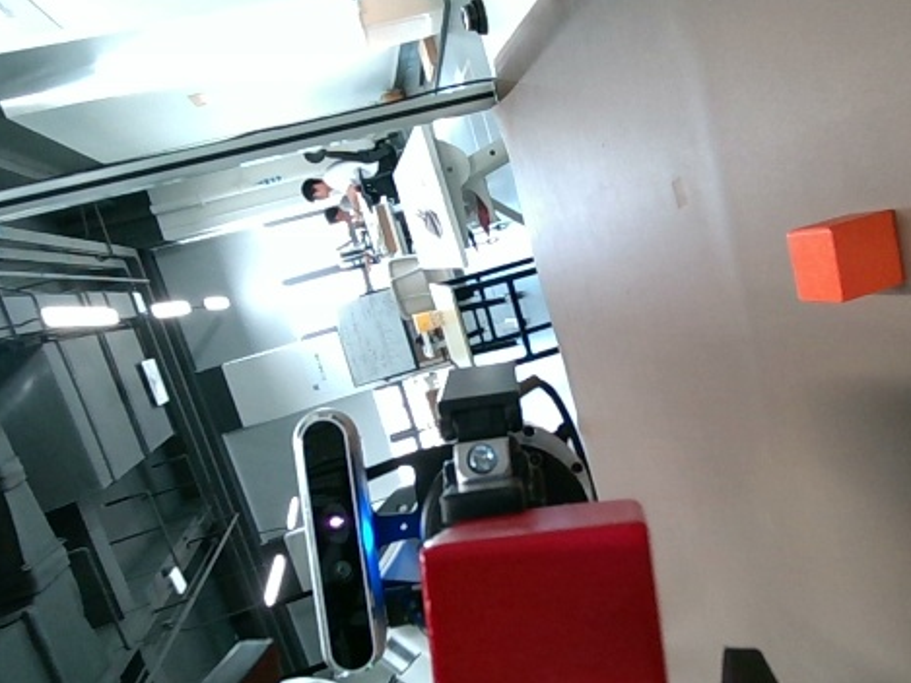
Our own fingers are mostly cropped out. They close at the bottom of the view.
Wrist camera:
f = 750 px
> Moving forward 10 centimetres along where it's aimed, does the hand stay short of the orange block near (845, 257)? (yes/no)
yes
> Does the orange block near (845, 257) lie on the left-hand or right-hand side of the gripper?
Should be right.
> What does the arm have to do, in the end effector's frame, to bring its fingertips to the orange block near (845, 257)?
It's 19.5 centimetres to the right, 10.8 centimetres up and 32.3 centimetres forward.
